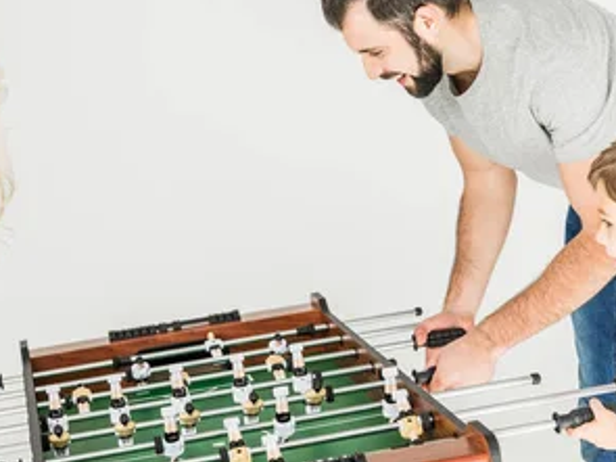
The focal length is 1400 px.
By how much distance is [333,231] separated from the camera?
16.4 feet

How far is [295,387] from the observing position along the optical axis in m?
2.98

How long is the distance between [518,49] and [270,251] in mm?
2048

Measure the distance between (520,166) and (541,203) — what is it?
76.3 inches

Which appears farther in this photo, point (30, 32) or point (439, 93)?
point (30, 32)

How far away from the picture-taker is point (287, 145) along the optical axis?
4938mm

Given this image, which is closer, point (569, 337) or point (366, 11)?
point (366, 11)

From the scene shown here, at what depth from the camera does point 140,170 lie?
4.85m

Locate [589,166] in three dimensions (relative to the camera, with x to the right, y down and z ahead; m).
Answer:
(0.59, -0.14, 2.95)

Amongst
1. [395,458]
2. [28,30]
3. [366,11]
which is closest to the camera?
[395,458]

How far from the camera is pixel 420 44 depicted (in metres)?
3.07

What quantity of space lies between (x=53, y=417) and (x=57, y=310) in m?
1.98

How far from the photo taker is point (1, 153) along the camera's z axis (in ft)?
11.3

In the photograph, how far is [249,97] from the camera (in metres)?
4.88

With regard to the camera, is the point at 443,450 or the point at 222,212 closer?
the point at 443,450

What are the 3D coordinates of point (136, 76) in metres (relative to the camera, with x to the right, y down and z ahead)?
(-0.59, -0.53, 4.79)

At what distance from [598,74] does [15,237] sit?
2.43 meters

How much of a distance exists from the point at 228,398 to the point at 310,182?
2.01 meters

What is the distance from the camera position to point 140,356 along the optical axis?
3324 millimetres

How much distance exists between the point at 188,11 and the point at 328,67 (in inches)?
21.0

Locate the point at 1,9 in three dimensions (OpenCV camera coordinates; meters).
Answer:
(-1.03, -0.74, 4.65)

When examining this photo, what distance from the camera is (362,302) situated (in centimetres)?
497

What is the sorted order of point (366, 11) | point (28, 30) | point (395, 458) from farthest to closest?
point (28, 30) > point (366, 11) > point (395, 458)
